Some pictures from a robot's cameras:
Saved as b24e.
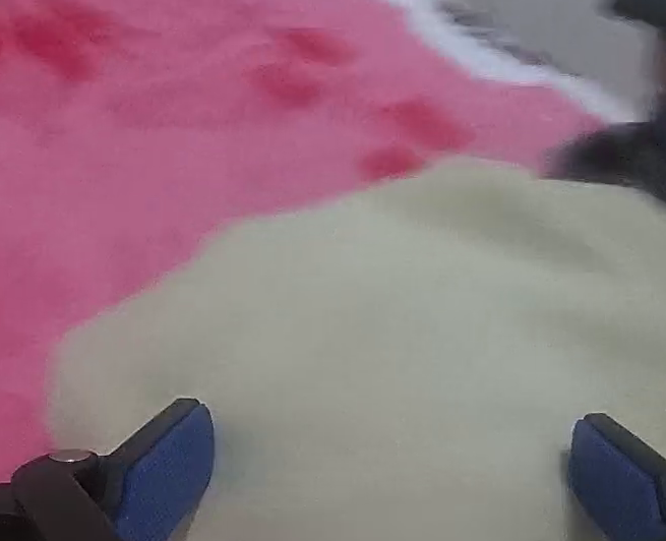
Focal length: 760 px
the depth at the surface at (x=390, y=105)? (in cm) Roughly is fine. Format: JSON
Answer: {"answer_cm": 42}
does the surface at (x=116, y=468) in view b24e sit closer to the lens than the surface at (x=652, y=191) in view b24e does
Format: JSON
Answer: {"answer": true}
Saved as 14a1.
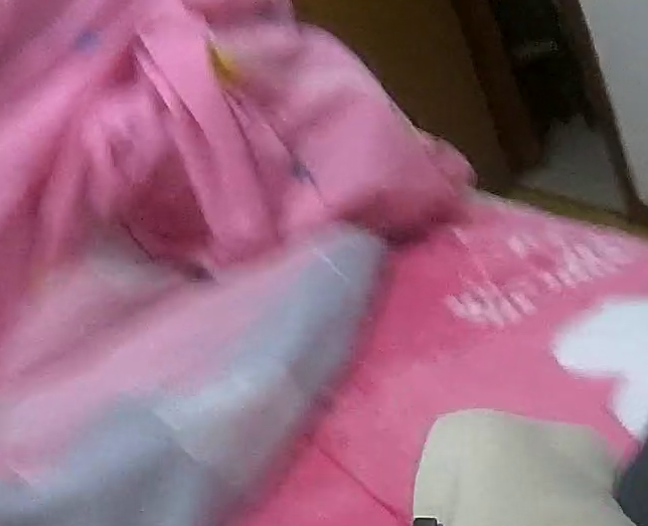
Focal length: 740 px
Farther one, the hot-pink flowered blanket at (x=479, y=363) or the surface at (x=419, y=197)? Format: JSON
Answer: {"answer": "surface at (x=419, y=197)"}
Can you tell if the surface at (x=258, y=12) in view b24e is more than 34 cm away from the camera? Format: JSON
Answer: {"answer": true}
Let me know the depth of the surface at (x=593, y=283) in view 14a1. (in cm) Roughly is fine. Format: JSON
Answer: {"answer_cm": 55}
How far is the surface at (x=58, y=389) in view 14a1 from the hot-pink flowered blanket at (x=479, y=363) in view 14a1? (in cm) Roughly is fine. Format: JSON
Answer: {"answer_cm": 30}
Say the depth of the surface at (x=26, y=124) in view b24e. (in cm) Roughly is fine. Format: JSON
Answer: {"answer_cm": 31}
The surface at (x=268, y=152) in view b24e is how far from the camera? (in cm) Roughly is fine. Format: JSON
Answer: {"answer_cm": 35}
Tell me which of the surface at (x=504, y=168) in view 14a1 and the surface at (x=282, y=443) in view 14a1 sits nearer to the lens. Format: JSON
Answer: {"answer": "surface at (x=282, y=443) in view 14a1"}
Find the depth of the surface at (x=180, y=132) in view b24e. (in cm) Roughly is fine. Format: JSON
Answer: {"answer_cm": 34}
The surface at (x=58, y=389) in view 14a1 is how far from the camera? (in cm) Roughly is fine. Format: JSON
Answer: {"answer_cm": 52}
